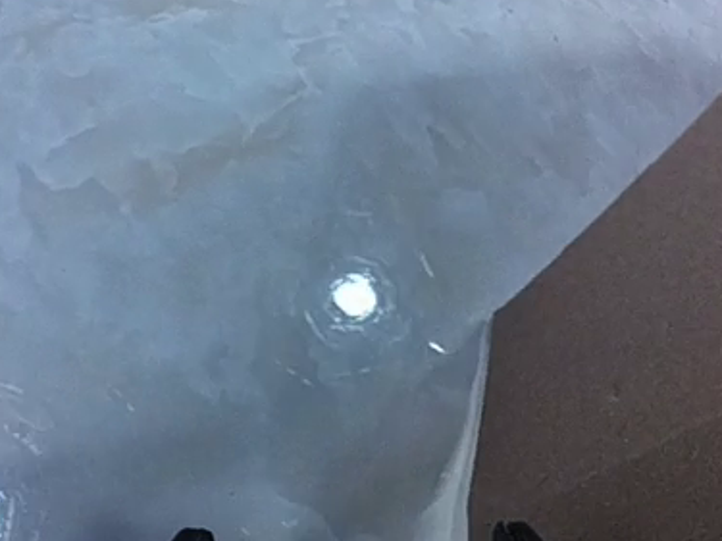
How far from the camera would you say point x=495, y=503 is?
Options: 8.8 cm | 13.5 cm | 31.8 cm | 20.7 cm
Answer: 13.5 cm
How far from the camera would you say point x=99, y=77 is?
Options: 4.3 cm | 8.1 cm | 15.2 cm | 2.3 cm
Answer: 15.2 cm
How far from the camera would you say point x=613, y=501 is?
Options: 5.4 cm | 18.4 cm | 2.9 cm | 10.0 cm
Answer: 10.0 cm
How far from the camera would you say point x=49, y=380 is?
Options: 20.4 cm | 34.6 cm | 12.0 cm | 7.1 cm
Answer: 12.0 cm
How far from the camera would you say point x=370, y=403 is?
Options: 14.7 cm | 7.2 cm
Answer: 14.7 cm
